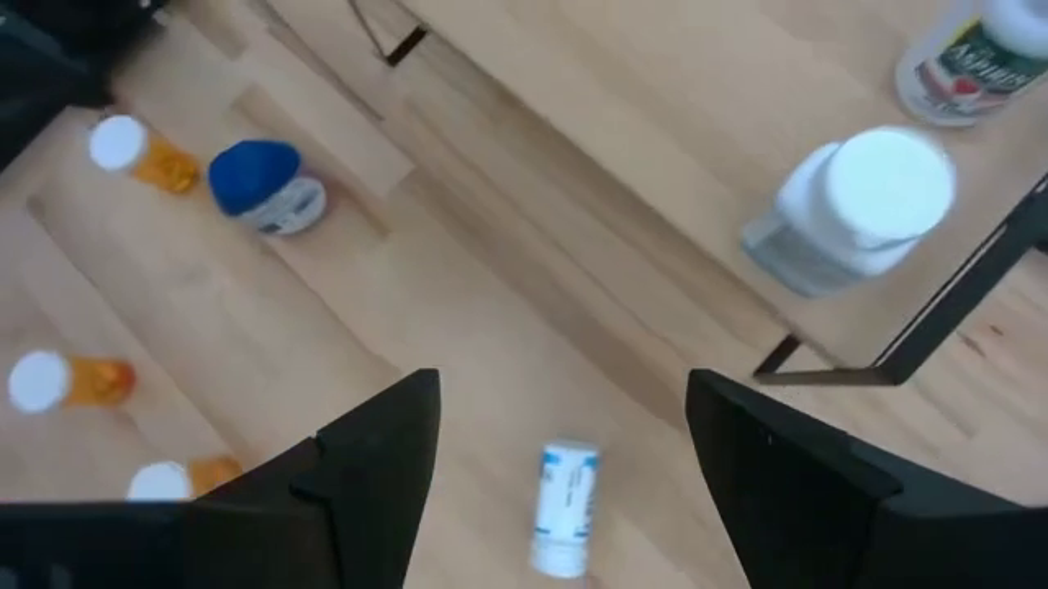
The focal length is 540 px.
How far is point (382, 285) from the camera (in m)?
0.435
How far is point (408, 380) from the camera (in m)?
0.100
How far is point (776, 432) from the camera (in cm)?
7.7
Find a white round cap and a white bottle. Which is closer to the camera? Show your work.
White round cap: at (41, 375), depth ≈ 38.8 cm
White bottle: at (863, 198), depth ≈ 17.6 cm
Comparison: 17.6 < 38.8
Closer: white bottle
